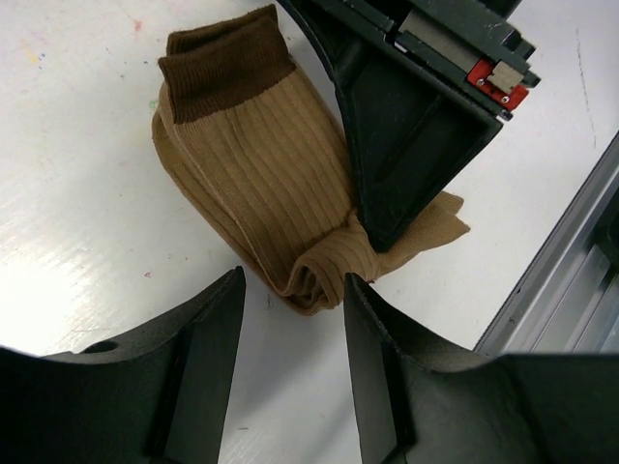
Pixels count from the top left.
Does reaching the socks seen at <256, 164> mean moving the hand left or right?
left

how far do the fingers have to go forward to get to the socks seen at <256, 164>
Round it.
about 0.06 m

